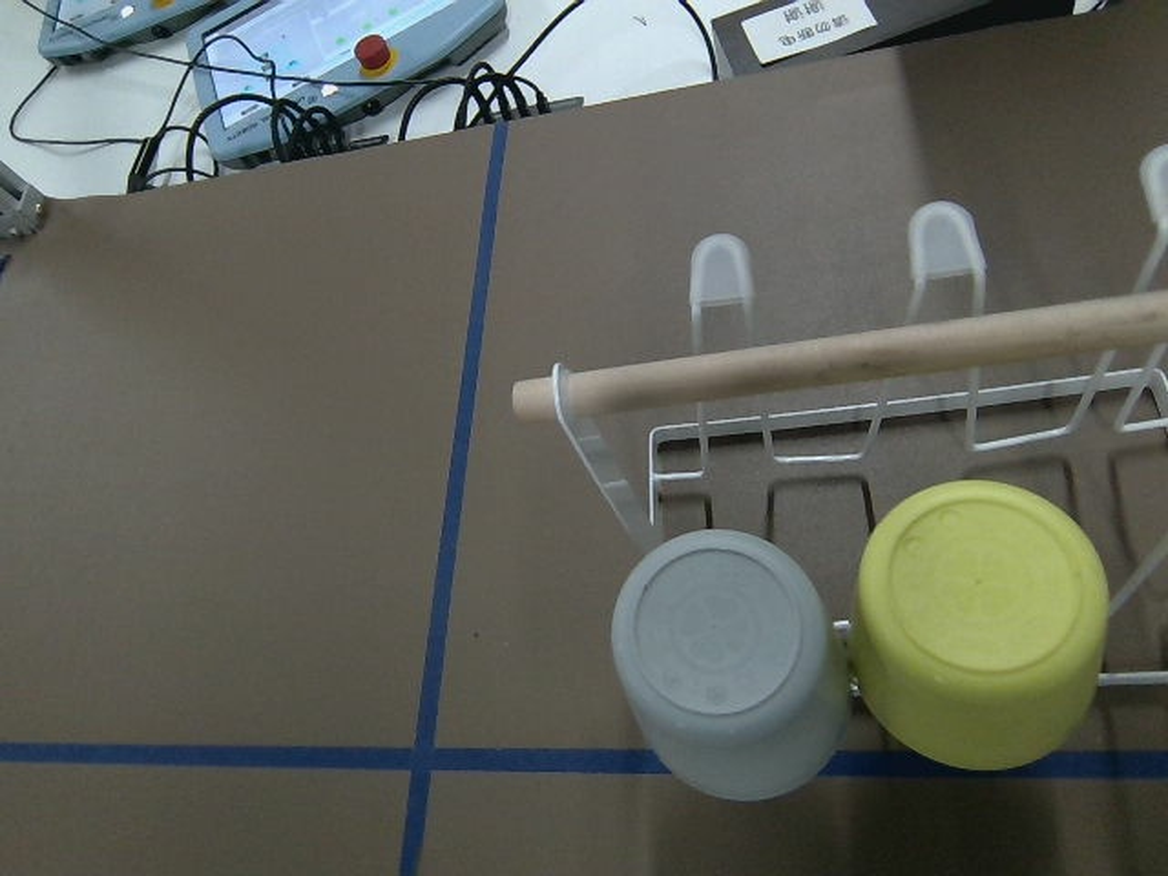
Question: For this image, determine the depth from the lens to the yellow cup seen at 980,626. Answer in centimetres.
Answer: around 20.3 cm

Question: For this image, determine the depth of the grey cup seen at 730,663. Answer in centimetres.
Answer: around 21.6 cm

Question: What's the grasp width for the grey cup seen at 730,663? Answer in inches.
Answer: around 2.2 in

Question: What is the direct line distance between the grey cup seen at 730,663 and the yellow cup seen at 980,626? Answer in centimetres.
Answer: around 6.1 cm

